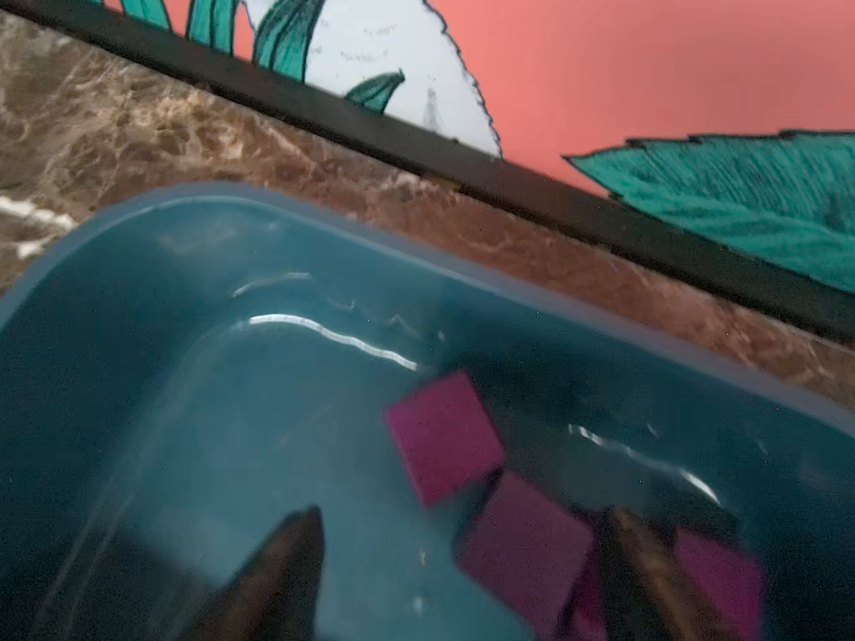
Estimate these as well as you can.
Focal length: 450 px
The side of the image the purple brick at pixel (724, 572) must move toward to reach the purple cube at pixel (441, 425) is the left.
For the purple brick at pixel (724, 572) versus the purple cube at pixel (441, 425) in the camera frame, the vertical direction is down.
